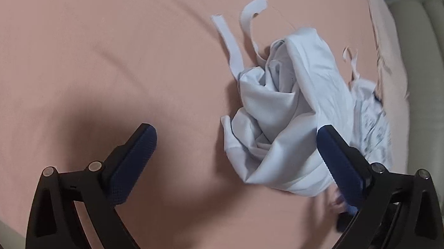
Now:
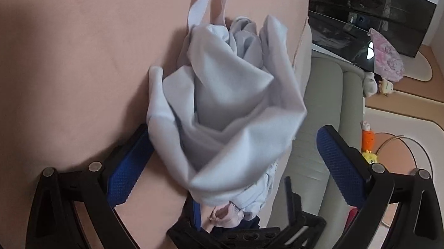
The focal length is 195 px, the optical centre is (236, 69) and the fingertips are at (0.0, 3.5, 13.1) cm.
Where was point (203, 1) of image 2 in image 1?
[235, 53]
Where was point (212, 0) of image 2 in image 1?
[244, 45]
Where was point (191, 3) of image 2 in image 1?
[228, 61]
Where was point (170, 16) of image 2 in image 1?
[217, 82]
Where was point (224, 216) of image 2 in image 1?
[341, 203]
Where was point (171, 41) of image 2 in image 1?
[227, 94]
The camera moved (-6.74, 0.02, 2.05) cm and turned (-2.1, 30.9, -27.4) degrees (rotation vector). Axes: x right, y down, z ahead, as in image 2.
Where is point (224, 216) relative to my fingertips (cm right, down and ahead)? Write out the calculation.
In image 1: (341, 203)
Lens distortion: too large to triangulate
Depth by eye ≈ 25.0 cm
Right of the camera ≈ -2.0 cm
Down from the camera ≈ 23.9 cm
From the fingertips = (right, down, depth) - fingertips = (-2.0, 23.9, 25.0) - (0.0, 3.5, 13.1) = (-2.0, 20.4, 11.9) cm
Between the fingers? no
